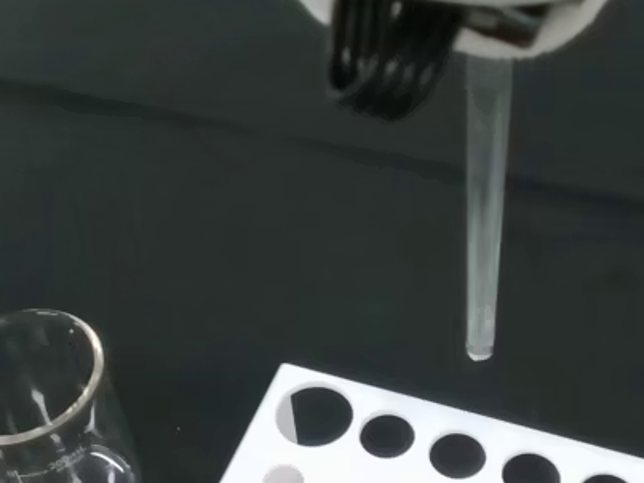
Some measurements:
Along the camera's viewing axis, the spot at pixel (401, 231) is 59.6 cm out.
The distance from the spot at pixel (221, 147) to the spot at pixel (187, 391) is 20.3 cm.
The image puts the spot at pixel (103, 459) at a depth of 42.8 cm.
The spot at pixel (221, 147) is at a depth of 66.3 cm.
Looking at the spot at pixel (187, 391) and the spot at pixel (571, 130), the camera sits closer to the spot at pixel (187, 391).
Of the pair the spot at pixel (550, 306) and the spot at pixel (512, 154), the one farther out is the spot at pixel (512, 154).
